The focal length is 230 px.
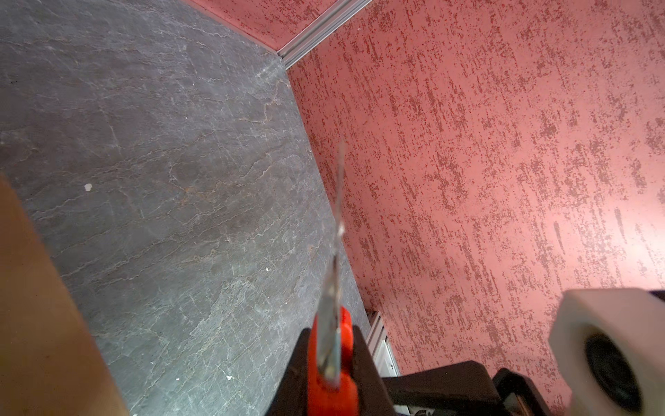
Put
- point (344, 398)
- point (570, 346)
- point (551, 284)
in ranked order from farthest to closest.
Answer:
point (551, 284), point (570, 346), point (344, 398)

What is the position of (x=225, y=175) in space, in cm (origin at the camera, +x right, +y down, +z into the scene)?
(-16.2, -4.5, 36.3)

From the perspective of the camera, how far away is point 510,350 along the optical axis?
1.794 feet

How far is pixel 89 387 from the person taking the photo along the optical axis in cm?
8.6

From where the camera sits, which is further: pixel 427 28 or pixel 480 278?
pixel 480 278

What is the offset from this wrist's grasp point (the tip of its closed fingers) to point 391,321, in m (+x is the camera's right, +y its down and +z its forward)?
(0.177, 0.256, 0.576)

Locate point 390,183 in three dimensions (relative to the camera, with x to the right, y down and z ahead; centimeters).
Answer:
(15.5, -5.6, 60.2)

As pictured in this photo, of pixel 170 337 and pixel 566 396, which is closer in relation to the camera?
pixel 170 337

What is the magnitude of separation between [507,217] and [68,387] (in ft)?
2.08

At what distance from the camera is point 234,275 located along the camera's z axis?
330mm

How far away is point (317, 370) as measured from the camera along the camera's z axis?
0.220ft

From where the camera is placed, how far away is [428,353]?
0.64 meters

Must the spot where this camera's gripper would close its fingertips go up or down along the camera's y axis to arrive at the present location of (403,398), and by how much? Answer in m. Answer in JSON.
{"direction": "down", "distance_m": 0.038}

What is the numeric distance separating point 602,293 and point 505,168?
0.50m

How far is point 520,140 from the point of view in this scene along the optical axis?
0.47 m

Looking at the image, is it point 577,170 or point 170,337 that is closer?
point 170,337

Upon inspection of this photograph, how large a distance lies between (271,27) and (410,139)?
41.3 centimetres

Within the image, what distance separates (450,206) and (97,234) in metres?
0.60

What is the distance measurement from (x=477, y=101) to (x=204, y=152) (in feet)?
1.75

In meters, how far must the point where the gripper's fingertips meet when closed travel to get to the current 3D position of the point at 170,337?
0.24

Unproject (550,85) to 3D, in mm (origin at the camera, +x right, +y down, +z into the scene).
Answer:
(413, -212, 438)

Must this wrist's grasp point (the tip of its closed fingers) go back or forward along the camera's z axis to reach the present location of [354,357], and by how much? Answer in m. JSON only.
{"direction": "back", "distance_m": 0.020}

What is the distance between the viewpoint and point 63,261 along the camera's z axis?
19.9 cm

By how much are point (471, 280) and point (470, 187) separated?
0.686ft

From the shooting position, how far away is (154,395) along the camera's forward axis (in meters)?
0.22

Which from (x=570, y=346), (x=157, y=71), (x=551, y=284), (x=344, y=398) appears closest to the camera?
(x=344, y=398)

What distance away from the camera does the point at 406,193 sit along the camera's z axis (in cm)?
58.9
